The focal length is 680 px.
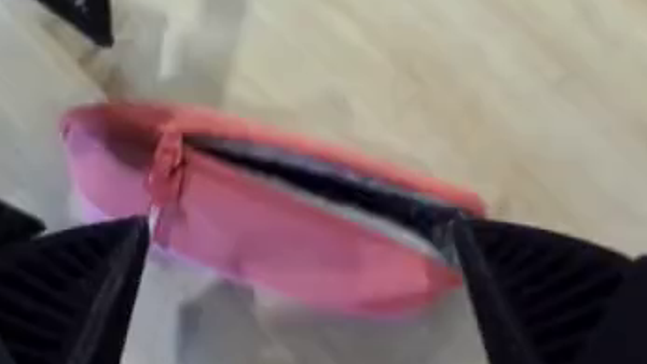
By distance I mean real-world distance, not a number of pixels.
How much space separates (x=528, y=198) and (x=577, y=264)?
0.28 meters

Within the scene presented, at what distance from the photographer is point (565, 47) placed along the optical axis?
444 mm

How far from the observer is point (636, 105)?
1.446ft

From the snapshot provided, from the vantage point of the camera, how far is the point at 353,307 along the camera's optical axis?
34.6 centimetres

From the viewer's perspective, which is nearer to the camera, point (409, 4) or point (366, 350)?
point (366, 350)

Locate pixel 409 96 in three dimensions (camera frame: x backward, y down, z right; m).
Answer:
(-0.432, -0.054, 0.054)

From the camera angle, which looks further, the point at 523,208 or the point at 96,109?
the point at 523,208

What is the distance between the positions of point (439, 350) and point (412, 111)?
0.15 metres

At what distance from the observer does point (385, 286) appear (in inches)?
13.19

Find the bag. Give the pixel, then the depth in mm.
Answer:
(267, 224), 334 mm

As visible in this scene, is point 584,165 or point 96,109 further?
point 584,165

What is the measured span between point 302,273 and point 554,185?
0.18 m

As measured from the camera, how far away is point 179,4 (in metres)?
0.43

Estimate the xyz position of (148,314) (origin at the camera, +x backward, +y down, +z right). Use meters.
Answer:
(-0.400, 0.079, -0.104)

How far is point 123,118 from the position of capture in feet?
1.08

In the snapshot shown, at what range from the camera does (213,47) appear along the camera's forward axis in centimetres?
43.0

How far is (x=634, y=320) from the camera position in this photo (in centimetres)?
13.3

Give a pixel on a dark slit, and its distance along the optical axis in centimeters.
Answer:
[321, 180], 33.0 centimeters

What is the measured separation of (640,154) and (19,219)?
0.36 meters
